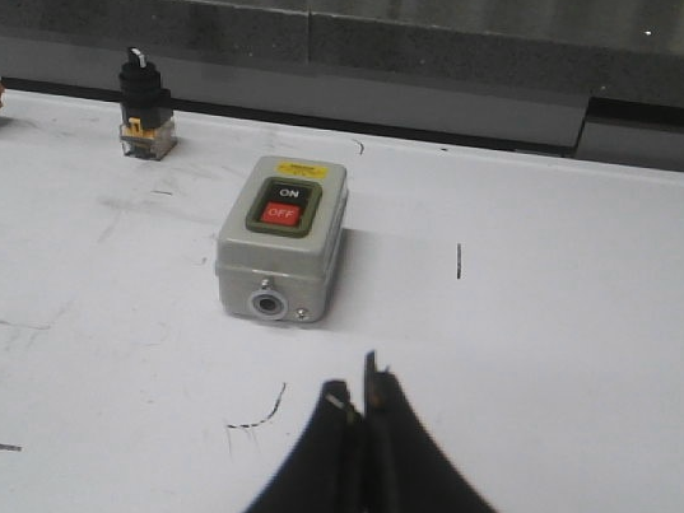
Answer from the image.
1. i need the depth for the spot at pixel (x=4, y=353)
Approx. 0.310 m
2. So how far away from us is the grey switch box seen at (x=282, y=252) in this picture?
Approx. 0.310 m
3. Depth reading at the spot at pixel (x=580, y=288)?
Approx. 0.381 m
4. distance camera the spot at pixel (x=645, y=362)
Approx. 0.333 m
